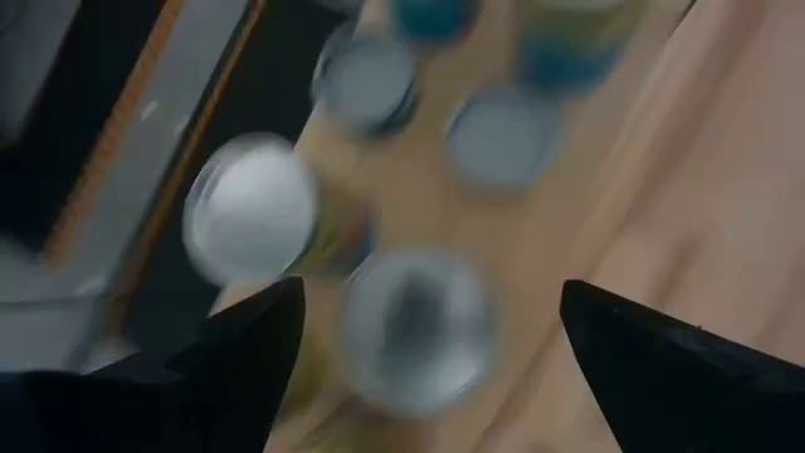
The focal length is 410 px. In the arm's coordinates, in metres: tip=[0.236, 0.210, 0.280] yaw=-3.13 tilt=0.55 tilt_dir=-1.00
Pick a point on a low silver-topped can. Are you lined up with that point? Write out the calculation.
Low silver-topped can: pixel (365, 79)
Going straight down, the gripper lands at: (497, 286)
Error right in the image ≈ -0.075 m
Error up in the image ≈ 0.129 m
Image right, in the arm's axes = (cos(yaw), sin(yaw)) = (cos(-3.13), sin(-3.13)) = (-1.000, -0.012)
Image up, in the arm's axes = (-sin(yaw), cos(yaw)) = (0.012, -1.000)
Move = error right × image right + error up × image up = -0.075 × (-1.000, -0.012) + 0.129 × (0.012, -1.000) = (0.077, -0.128) m
New position = tip + move = (0.236, 0.210) + (0.077, -0.128) = (0.313, 0.082) m
Length of the move = √(0.077² + (-0.128)²) = 0.149 m
Lined up (within 0.02 m)? 0.149 ≥ 0.02, so no
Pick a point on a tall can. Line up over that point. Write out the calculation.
Tall can: pixel (574, 30)
Going straight down, the gripper lands at: (497, 286)
Error right in the image ≈ 0.045 m
Error up in the image ≈ 0.125 m
Image right, in the arm's axes = (cos(yaw), sin(yaw)) = (cos(-3.13), sin(-3.13)) = (-1.000, -0.012)
Image up, in the arm's axes = (-sin(yaw), cos(yaw)) = (0.012, -1.000)
Move = error right × image right + error up × image up = 0.045 × (-1.000, -0.012) + 0.125 × (0.012, -1.000) = (-0.043, -0.126) m
New position = tip + move = (0.236, 0.210) + (-0.043, -0.126) = (0.193, 0.084) m
Length of the move = √((-0.043)² + (-0.126)²) = 0.133 m
Lined up to begin with (within 0.02 m)? 0.133 ≥ 0.02, so no
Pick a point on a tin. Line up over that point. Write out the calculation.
Tin: pixel (505, 126)
Going straight down, the gripper lands at: (497, 286)
Error right in the image ≈ 0.009 m
Error up in the image ≈ 0.090 m
Image right, in the arm's axes = (cos(yaw), sin(yaw)) = (cos(-3.13), sin(-3.13)) = (-1.000, -0.012)
Image up, in the arm's axes = (-sin(yaw), cos(yaw)) = (0.012, -1.000)
Move = error right × image right + error up × image up = 0.009 × (-1.000, -0.012) + 0.090 × (0.012, -1.000) = (-0.008, -0.090) m
New position = tip + move = (0.236, 0.210) + (-0.008, -0.090) = (0.228, 0.120) m
Length of the move = √((-0.008)² + (-0.090)²) = 0.090 m
Lined up to begin with (within 0.02 m)? 0.090 ≥ 0.02, so no
